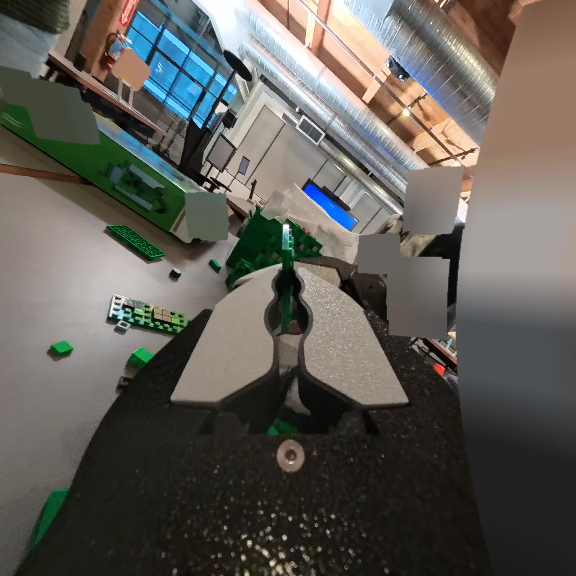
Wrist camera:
Is the camera closer to the green set box near 124,168 than to pixel 349,106? (Y/N)
Answer:
Y
I want to know how far the long green plate near 135,241 is from the camera.
Answer:
1.0 feet
What's the spatial distance between the green set box near 124,168 and pixel 212,111?
Answer:
9.8 feet
Between pixel 24,39 and pixel 319,93, what's closest to the camera?
Answer:
pixel 24,39
